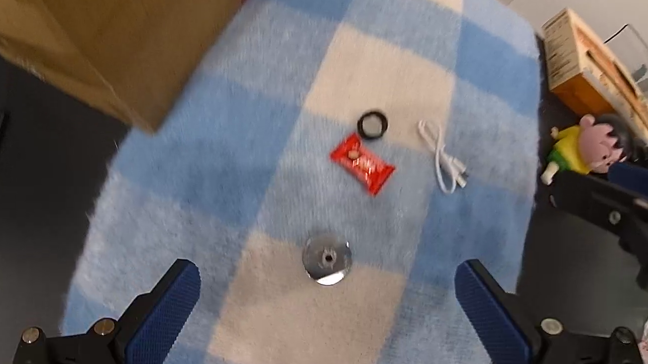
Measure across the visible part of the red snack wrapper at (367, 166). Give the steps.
Real span ~ 4.6 cm
Endpoints: (341, 143), (385, 182)
Span in the image = sqrt((385 - 341)**2 + (182 - 143)**2) = 59 px
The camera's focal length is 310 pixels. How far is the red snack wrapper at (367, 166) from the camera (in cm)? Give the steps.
Distance = focal length * real span / span in the image = 310 * 4.6 / 59 = 24.2 cm
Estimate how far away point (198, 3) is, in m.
0.179
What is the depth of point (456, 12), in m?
0.315
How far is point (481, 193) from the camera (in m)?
0.264
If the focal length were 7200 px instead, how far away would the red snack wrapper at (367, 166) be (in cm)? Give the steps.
Distance = focal length * real span / span in the image = 7200 * 4.6 / 59 = 561.4 cm
